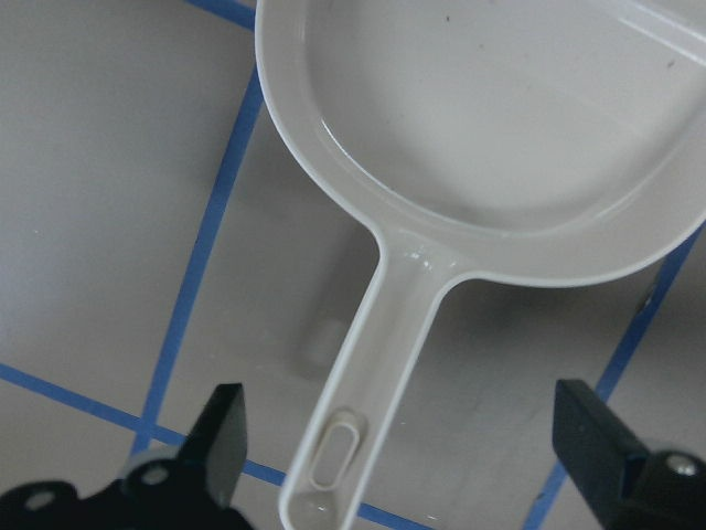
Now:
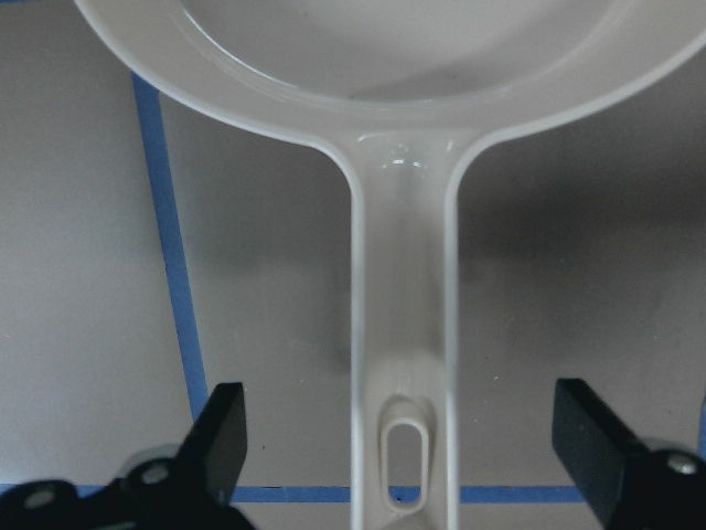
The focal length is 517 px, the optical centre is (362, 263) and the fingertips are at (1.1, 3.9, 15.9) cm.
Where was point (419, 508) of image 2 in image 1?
[331, 489]
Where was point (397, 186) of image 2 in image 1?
[408, 271]
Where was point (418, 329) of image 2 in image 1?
[381, 369]
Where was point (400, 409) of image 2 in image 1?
[347, 416]
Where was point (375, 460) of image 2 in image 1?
[315, 444]
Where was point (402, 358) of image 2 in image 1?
[362, 383]
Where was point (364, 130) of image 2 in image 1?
[403, 226]
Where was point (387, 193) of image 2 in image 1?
[400, 273]
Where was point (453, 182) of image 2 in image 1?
[445, 289]
